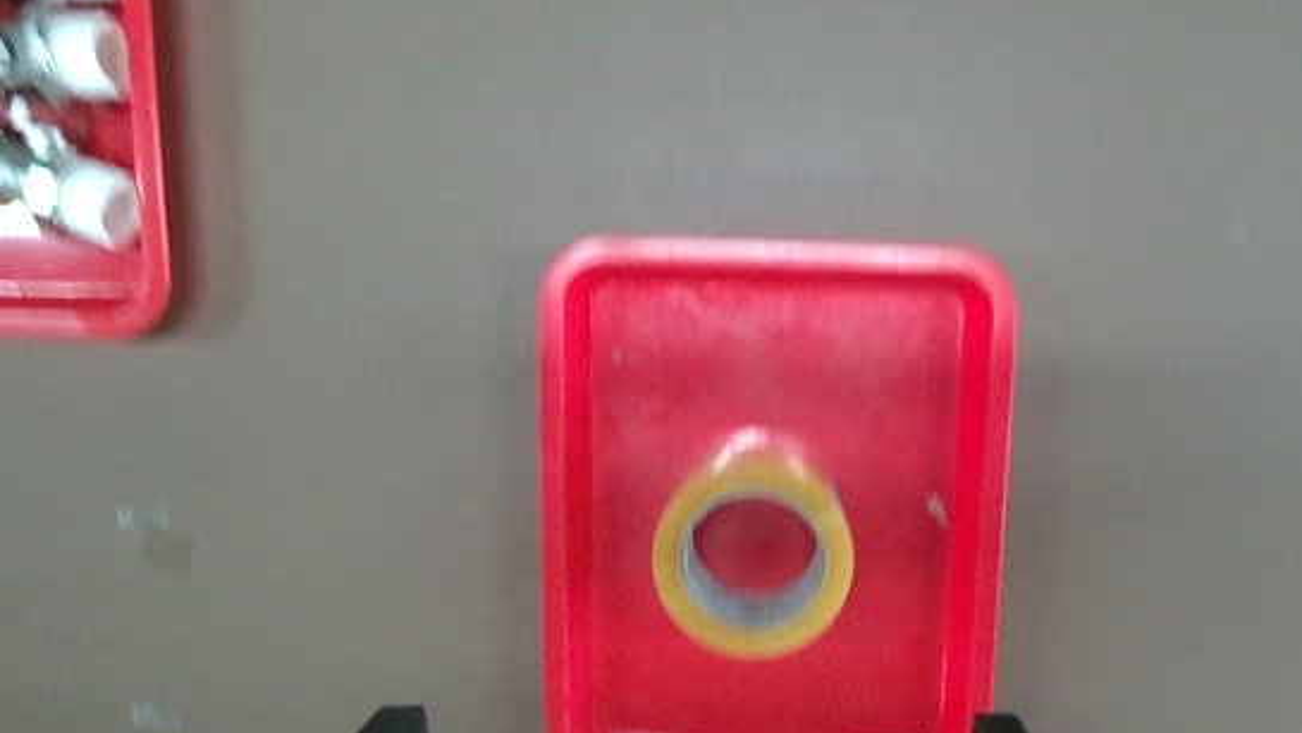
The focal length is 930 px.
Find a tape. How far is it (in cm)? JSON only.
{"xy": [734, 621], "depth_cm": 52.3}
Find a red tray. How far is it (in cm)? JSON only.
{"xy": [846, 371], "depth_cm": 54.4}
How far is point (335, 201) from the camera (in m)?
0.53
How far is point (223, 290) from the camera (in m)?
0.54
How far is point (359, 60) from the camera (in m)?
0.52
